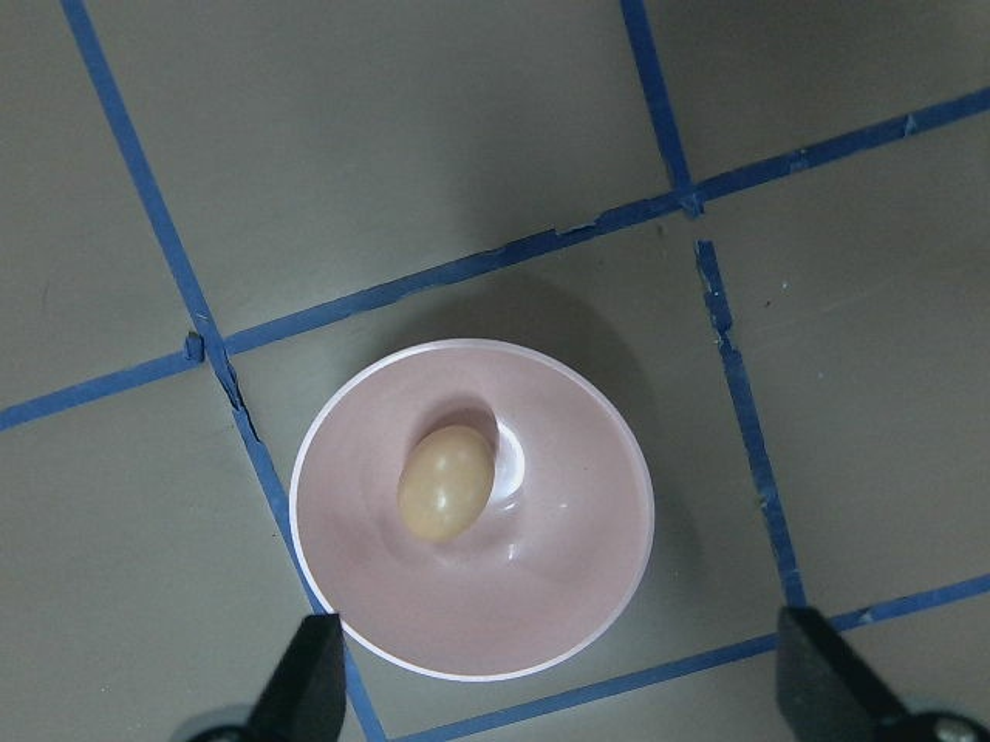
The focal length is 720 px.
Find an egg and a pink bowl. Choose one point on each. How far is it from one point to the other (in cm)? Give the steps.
Egg: pixel (449, 475), depth: about 33.0 cm
Pink bowl: pixel (497, 603), depth: about 33.9 cm
Offset across the image: about 6.6 cm
Depth offset = 33.9 - 33.0 = 0.9 cm
Total distance = sqrt(offset across the image^2 + depth offset^2) = sqrt(6.6^2 + 0.9^2) = 6.7 cm
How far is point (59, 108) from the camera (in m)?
0.33
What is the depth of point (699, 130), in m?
0.33
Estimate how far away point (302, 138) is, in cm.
33.0
